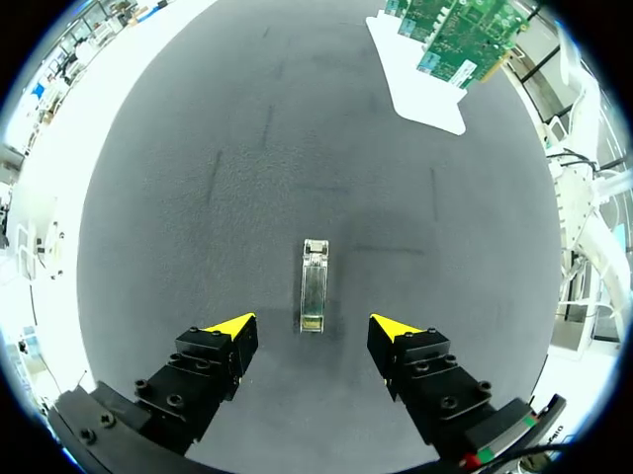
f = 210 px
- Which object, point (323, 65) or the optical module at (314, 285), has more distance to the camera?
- point (323, 65)
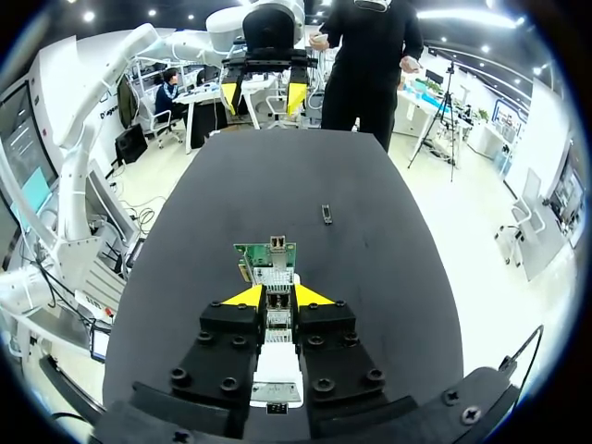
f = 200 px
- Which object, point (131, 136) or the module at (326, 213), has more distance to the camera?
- point (131, 136)
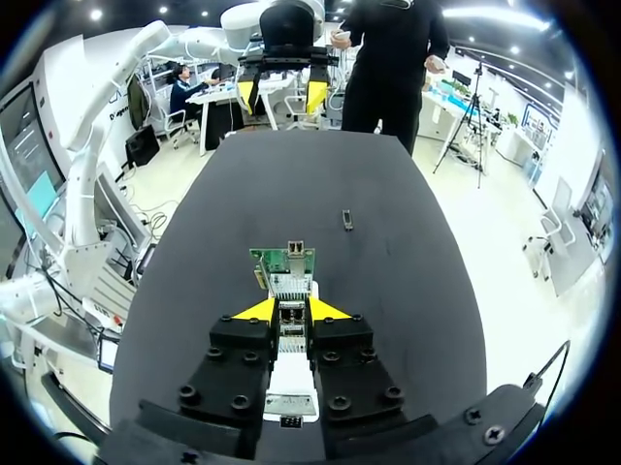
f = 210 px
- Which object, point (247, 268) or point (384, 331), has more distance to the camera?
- point (247, 268)
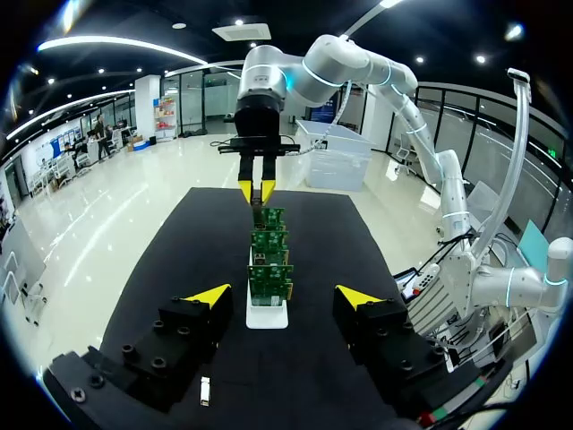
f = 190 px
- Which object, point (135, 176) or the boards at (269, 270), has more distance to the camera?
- point (135, 176)
